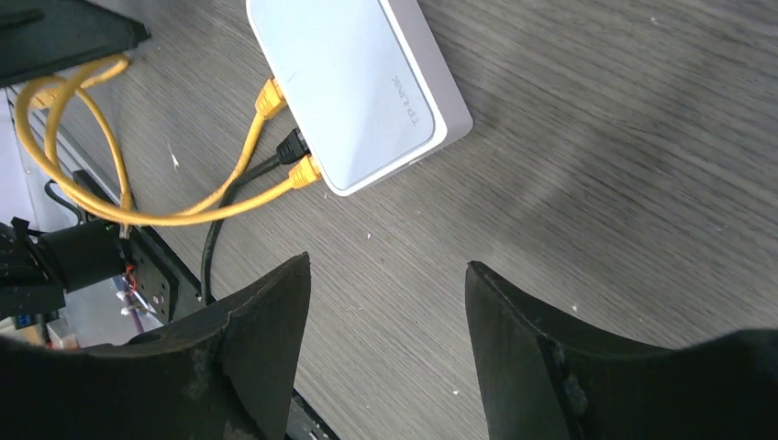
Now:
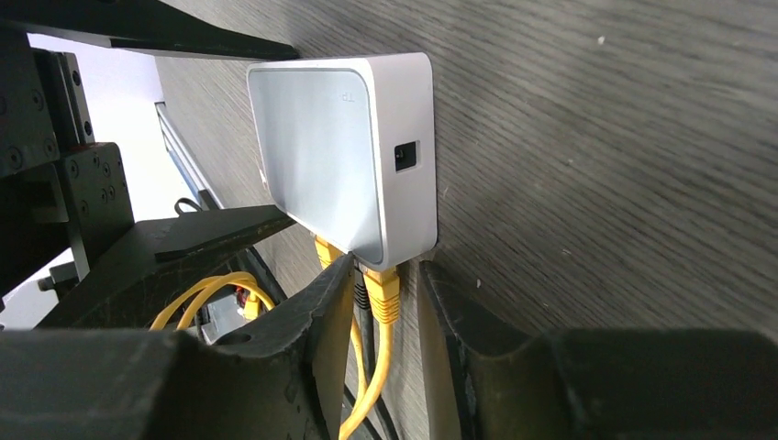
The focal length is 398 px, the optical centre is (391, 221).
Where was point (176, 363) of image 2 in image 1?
on the gripper
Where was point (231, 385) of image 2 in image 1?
on the gripper
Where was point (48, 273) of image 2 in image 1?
out of view
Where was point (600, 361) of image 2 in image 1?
on the gripper
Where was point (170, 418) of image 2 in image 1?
on the gripper
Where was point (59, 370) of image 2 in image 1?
on the gripper
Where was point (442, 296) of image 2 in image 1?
on the gripper
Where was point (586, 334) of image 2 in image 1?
on the gripper
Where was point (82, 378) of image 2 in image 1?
on the gripper
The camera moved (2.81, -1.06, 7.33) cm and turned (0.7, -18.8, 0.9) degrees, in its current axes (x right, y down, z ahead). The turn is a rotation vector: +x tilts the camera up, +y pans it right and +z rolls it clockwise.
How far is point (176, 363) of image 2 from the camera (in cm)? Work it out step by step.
Same point in image 1: it moves with the camera, so can't triangulate
Depth ≈ 3.6 cm
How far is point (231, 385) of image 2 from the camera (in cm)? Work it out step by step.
Same point in image 1: it moves with the camera, so can't triangulate
Depth ≈ 4.7 cm
